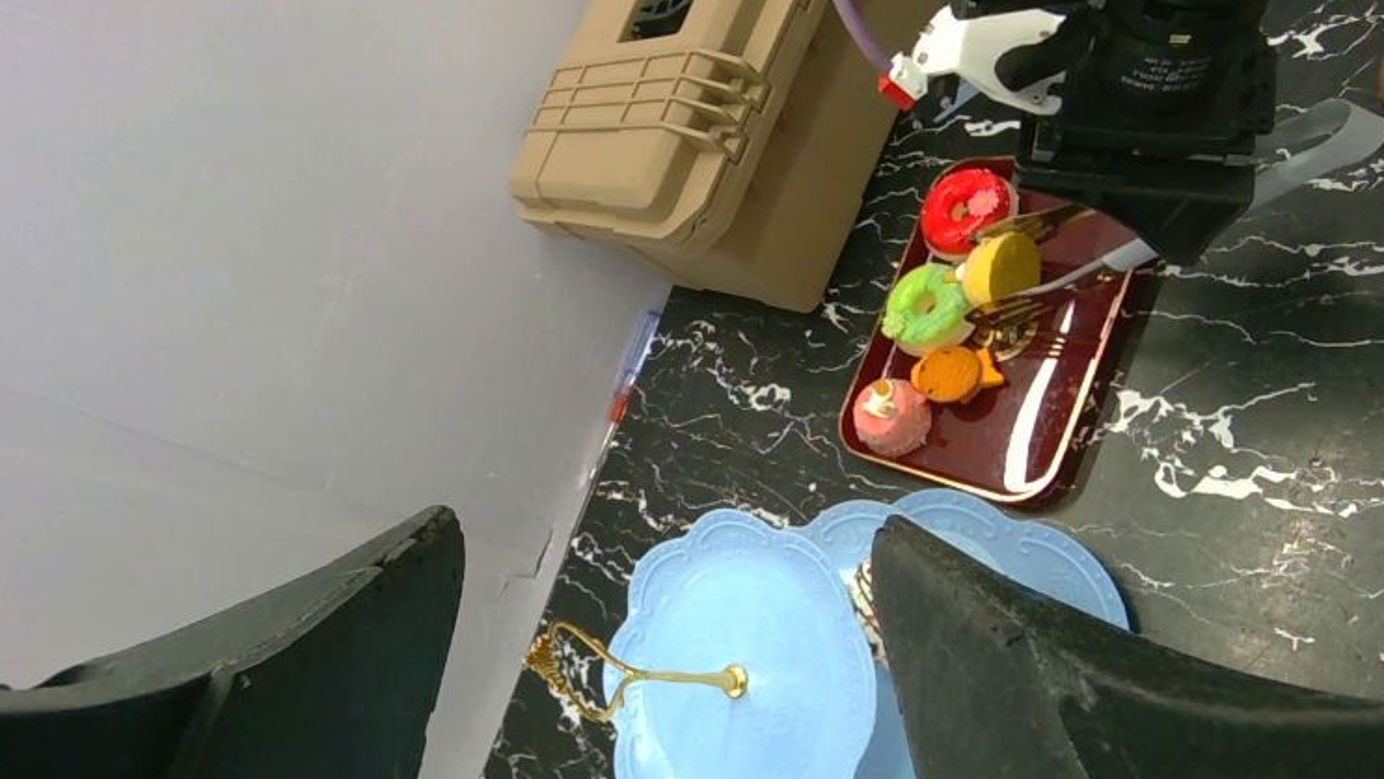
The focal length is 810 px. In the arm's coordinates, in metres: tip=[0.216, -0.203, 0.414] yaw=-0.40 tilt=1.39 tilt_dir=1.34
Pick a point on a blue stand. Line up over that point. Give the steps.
Blue stand: at (779, 737)
Spot straight below the gripper: (1170, 707)
Error right in the image ≈ -0.112 m
Error up in the image ≈ -0.020 m
Image right, in the arm's axes = (cos(yaw), sin(yaw)) = (cos(-0.40), sin(-0.40)) = (0.921, -0.389)
Image up, in the arm's axes = (-sin(yaw), cos(yaw)) = (0.389, 0.921)
Move = error right · image right + error up · image up = -0.112 · (0.921, -0.389) + (-0.020) · (0.389, 0.921) = (-0.111, 0.025) m
New position = tip + move = (0.216, -0.203) + (-0.111, 0.025) = (0.105, -0.178) m
Distance to move = √((-0.111)² + 0.025²) = 0.114 m
Already lined up (within 0.02 m)? 0.114 ≥ 0.02, so no
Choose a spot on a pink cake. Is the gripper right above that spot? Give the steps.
Pink cake: at (889, 416)
Spot straight below the gripper: (1170, 707)
Error right in the image ≈ -0.125 m
Error up in the image ≈ 0.200 m
Image right, in the arm's axes = (cos(yaw), sin(yaw)) = (cos(-0.40), sin(-0.40)) = (0.921, -0.389)
Image up, in the arm's axes = (-sin(yaw), cos(yaw)) = (0.389, 0.921)
Move = error right · image right + error up · image up = -0.125 · (0.921, -0.389) + 0.200 · (0.389, 0.921) = (-0.037, 0.233) m
New position = tip + move = (0.216, -0.203) + (-0.037, 0.233) = (0.179, 0.030) m
Distance to move = √((-0.037)² + 0.233²) = 0.236 m
Lined up (within 0.02 m)? 0.236 ≥ 0.02, so no
